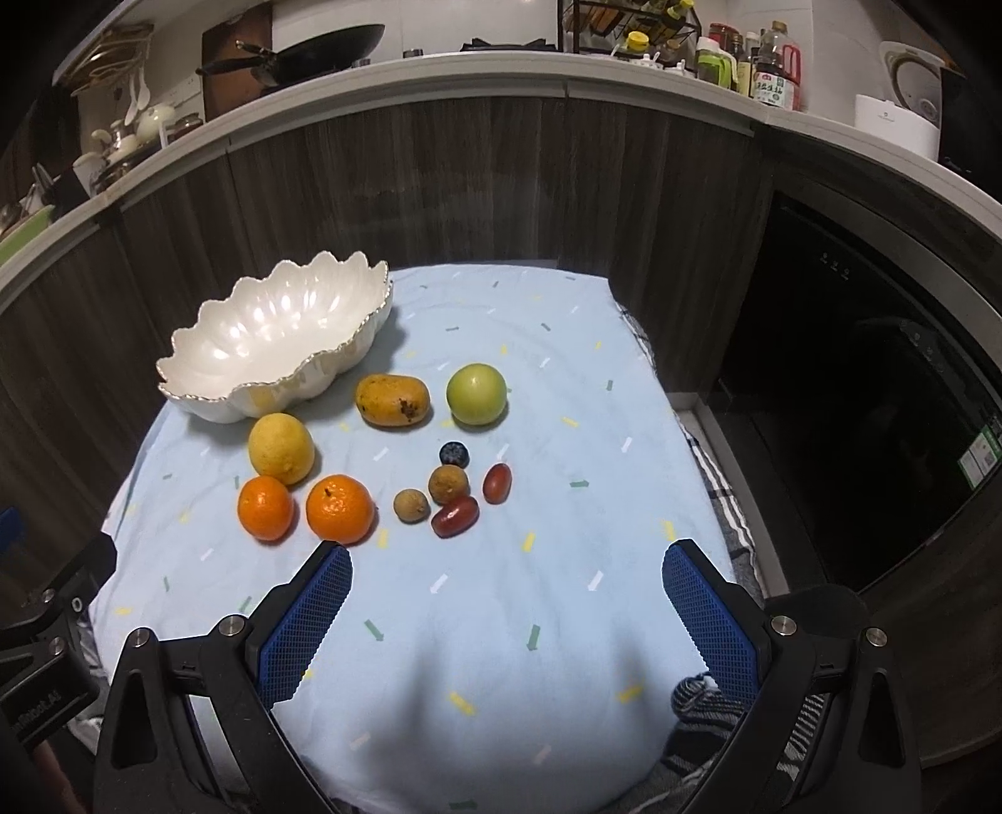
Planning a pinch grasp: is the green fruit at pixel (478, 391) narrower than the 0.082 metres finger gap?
Yes
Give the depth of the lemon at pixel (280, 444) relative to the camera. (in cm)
Approximately 24.4 centimetres
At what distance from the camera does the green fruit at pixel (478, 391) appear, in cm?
Approximately 28.6 centimetres
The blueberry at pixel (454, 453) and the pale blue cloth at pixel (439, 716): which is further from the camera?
The blueberry
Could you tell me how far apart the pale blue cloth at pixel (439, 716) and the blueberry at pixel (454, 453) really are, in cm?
Approximately 17.8 centimetres
